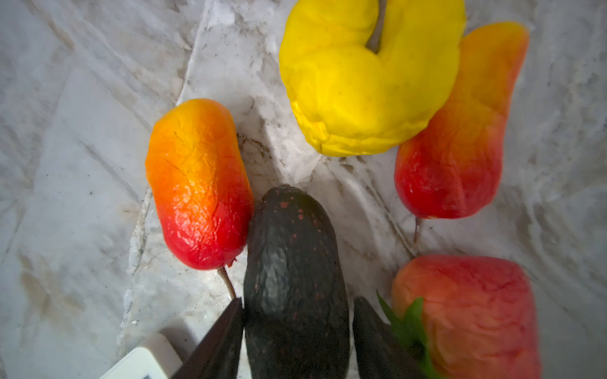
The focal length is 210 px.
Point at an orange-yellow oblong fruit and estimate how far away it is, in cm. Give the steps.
Location: (194, 167)
Edge pixels: (179, 105), (220, 266)
Size in the image = sqrt((220 - 179)**2 + (266 - 105)**2) = 166 px
Actual size ~ 7.5 cm
Depth = focal length * actual size / size in the image = 210 * 7.5 / 166 = 9.5 cm
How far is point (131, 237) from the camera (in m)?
0.136
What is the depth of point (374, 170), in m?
0.126
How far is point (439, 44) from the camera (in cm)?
6.5
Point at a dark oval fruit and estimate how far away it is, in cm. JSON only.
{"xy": [296, 302], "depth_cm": 8.0}
